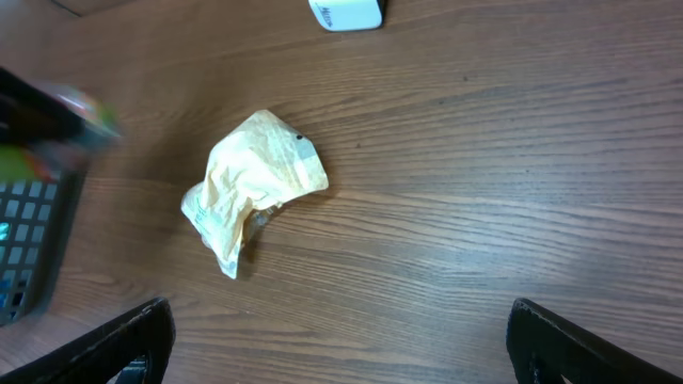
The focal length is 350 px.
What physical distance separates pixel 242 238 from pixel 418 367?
9.74 inches

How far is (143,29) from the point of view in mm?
675

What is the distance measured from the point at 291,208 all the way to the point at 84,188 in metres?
0.46

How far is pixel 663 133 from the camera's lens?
0.29 m

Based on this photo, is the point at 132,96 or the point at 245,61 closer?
the point at 245,61

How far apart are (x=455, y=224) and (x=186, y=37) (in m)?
0.56

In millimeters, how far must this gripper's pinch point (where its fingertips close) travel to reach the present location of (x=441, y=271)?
276

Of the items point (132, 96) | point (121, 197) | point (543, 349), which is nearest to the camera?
point (543, 349)

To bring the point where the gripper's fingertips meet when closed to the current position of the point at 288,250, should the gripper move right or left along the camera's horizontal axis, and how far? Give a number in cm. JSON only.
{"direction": "left", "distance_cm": 6.1}

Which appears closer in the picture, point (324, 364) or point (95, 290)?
point (324, 364)

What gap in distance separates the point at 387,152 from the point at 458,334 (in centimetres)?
20.3

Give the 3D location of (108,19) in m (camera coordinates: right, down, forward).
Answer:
(-0.499, -0.370, 0.743)

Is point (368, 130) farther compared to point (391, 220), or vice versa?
point (368, 130)

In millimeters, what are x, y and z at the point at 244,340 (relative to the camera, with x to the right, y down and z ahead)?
(-115, 185, 424)

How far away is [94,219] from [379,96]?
1.773 feet

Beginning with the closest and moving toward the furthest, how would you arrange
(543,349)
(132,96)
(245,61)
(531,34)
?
(543,349)
(531,34)
(245,61)
(132,96)

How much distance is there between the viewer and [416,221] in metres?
0.37

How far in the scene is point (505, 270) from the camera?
323 mm

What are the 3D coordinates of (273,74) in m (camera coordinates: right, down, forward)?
(-0.094, -0.168, 0.501)

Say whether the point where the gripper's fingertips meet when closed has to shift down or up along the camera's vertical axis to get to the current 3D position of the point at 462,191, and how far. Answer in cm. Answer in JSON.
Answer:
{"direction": "up", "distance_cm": 3.3}

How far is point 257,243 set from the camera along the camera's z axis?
17.61 inches

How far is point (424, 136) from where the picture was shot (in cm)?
38.5

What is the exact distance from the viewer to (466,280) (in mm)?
335

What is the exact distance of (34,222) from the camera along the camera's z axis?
56.7 centimetres

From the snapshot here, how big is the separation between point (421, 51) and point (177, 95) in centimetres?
40.9

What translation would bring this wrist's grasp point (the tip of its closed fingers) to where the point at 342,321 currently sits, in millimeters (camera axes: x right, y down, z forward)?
(4, 109, 284)

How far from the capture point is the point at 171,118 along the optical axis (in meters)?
0.58
